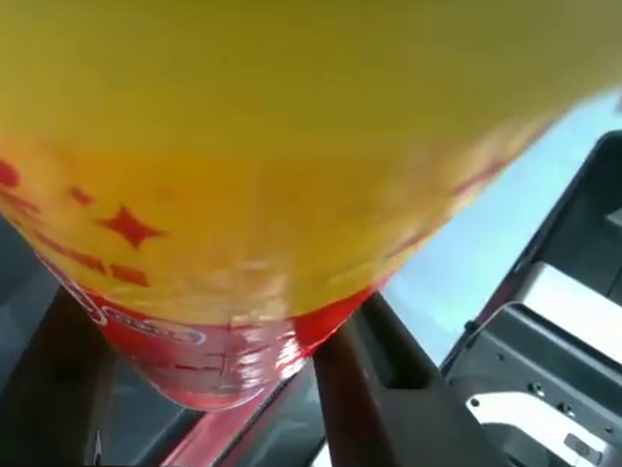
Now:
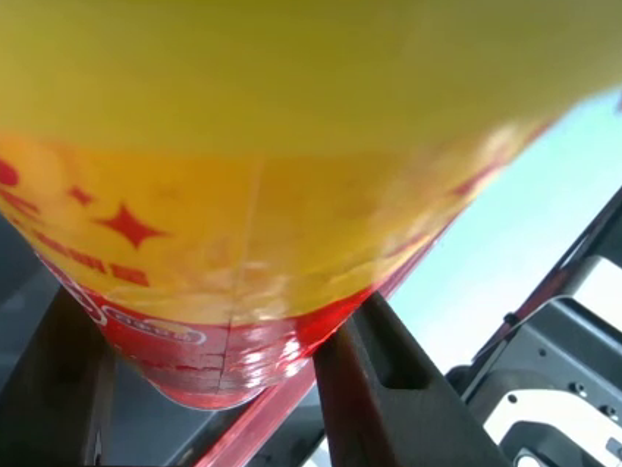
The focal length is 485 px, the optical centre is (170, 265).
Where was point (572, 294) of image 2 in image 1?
[523, 300]
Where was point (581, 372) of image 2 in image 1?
[538, 373]
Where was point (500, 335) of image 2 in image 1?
[462, 343]
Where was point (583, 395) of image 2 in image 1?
[540, 395]
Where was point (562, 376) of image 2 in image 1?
[520, 378]
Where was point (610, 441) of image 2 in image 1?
[569, 436]
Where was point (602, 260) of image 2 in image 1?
[546, 266]
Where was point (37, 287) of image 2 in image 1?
[29, 296]
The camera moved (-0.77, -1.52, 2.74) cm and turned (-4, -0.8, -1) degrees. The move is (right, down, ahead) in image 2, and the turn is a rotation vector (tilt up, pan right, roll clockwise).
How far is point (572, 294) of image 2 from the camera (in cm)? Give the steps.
Same point in image 1: (523, 300)
Lens distortion: small
Corrected for the turn = (523, 300) rotated by (4, 0.8, 1) degrees = (532, 273)
Parallax in x = 532 - 572 = -40 px
Pixels from centre = 532 - 170 = 362 px
Depth = (focal length * move right - pixels from centre * move ahead) / parallax = (485 * (-0.77) - 362 * 2.74) / (-40) = (-373.45 - 991.88) / (-40) = -1365.33 / (-40) = 34.1 cm
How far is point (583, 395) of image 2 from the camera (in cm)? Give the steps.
Same point in image 1: (540, 395)
Lens distortion: small
Corrected for the turn = (540, 395) rotated by (4, 0.8, 1) degrees = (543, 367)
Parallax in x = 543 - 583 = -40 px
Pixels from centre = 543 - 170 = 373 px
Depth = (focal length * move right - pixels from centre * move ahead) / parallax = (485 * (-0.77) - 373 * 2.74) / (-40) = (-373.45 - 1022.02) / (-40) = -1395.47 / (-40) = 34.9 cm
